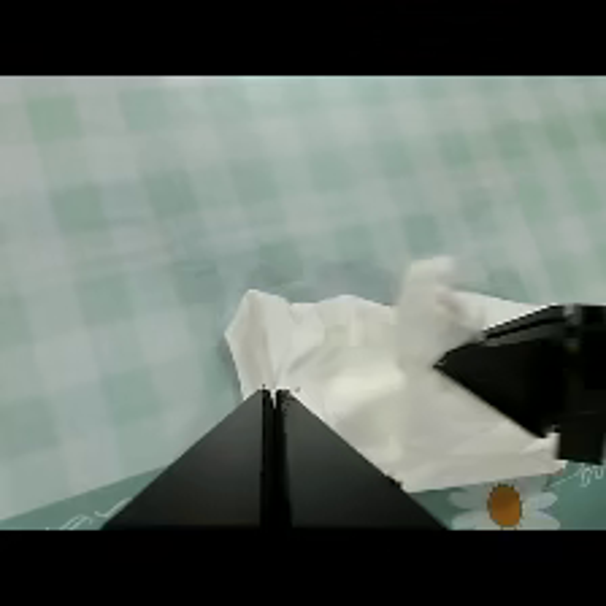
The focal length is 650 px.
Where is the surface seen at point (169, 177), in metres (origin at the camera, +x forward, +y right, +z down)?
(0.536, -0.093, -0.112)

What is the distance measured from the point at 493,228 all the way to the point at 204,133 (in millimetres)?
305

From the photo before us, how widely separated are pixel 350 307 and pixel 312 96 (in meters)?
0.206

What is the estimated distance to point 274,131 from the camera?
58.5 cm

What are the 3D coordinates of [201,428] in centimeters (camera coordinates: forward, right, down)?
(49.9, -6.2, 8.9)

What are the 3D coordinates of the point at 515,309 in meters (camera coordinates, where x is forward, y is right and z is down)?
(0.636, 0.228, -0.003)

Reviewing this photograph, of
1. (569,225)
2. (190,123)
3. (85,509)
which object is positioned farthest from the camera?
(569,225)

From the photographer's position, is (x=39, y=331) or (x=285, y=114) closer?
(x=39, y=331)

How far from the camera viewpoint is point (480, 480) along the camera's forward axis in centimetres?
57.3

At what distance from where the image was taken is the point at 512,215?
0.670 meters

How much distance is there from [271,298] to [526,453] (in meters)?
0.269

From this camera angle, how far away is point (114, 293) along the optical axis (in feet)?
1.632

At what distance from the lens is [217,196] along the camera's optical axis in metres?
0.549

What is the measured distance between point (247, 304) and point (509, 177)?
33.3 centimetres

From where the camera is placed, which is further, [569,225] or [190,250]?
[569,225]

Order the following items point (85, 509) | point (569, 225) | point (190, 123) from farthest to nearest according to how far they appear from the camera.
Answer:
point (569, 225) > point (190, 123) > point (85, 509)

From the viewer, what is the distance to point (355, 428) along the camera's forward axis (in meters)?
0.526

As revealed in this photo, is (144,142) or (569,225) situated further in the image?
(569,225)

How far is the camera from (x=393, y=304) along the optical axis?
58.9 cm

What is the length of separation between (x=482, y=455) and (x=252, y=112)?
1.196ft

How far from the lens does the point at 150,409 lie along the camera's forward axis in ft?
1.599

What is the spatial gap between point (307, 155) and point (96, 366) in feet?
0.879

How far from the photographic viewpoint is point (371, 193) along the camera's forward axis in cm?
61.0
